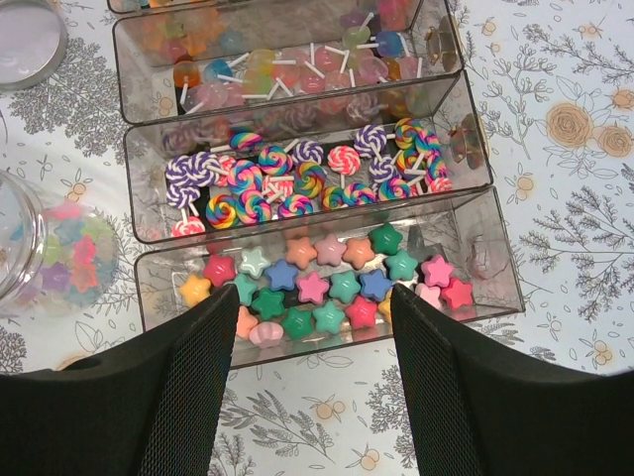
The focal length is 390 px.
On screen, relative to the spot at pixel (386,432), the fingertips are higher.
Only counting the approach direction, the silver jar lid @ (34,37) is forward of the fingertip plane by 25.2 cm.
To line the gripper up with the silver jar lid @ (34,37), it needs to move 23.4 cm to the left.
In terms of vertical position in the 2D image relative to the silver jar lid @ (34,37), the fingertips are further down.
